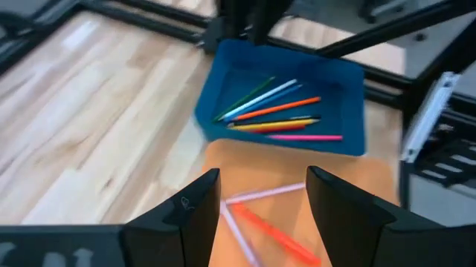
- Up/down to aim the jaws at the pale pink pen seen at x=242, y=242 (camera frame): down
- the light blue pen seen at x=291, y=89 offset left or right of the gripper: 87 millimeters right
- tool tip to the yellow marker: 307 millimeters
